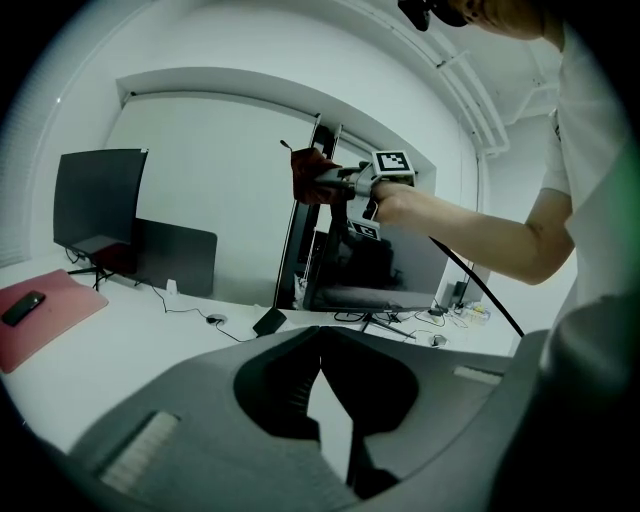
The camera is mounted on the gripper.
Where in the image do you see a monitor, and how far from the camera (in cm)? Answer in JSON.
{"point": [375, 273], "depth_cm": 46.8}
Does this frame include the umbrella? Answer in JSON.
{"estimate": false}
